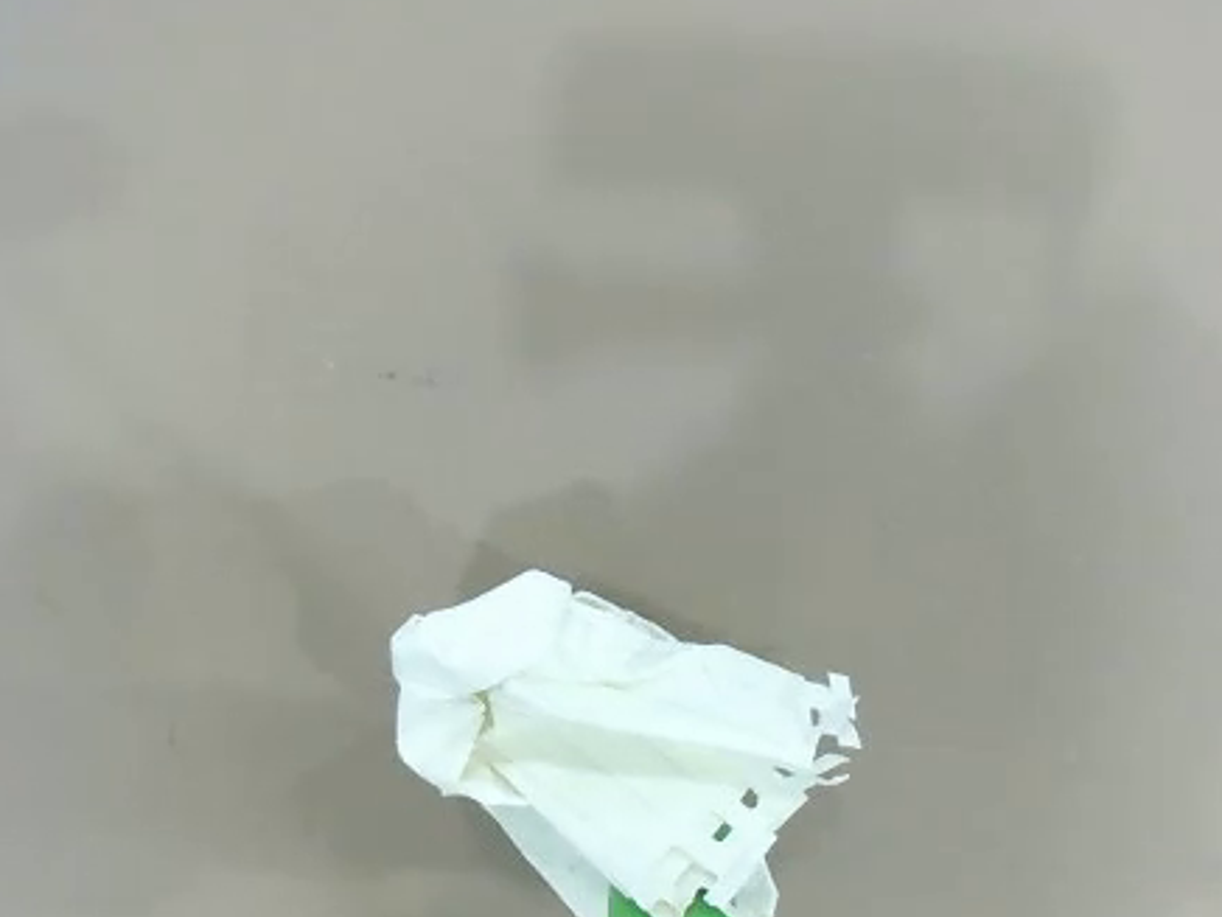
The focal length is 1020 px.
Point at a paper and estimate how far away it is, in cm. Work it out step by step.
Location: (646, 764)
Endpoints: (398, 693), (779, 825)
Size in the image = sqrt((779 - 398)**2 + (825 - 693)**2) = 403 px
True size ~ 5.4 cm
Depth = focal length * true size / size in the image = 1020 * 5.4 / 403 = 13.7 cm
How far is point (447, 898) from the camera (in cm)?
17.5
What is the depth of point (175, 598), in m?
0.161
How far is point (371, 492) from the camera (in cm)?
15.4
